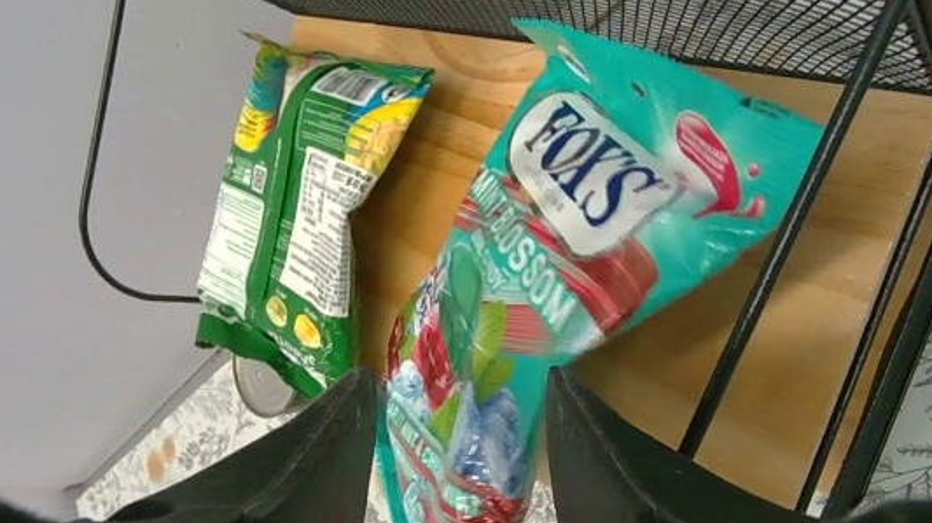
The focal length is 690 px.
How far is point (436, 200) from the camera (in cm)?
28.1
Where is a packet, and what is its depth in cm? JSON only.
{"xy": [322, 119], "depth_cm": 27.7}
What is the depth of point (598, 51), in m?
0.17
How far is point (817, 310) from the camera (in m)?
0.19
